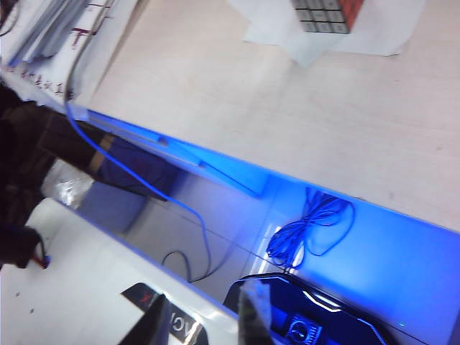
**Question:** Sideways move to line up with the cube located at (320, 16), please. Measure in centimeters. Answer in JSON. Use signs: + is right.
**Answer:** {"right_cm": 9.7}

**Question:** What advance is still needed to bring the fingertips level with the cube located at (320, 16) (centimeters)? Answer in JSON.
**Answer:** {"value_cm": 33.9}

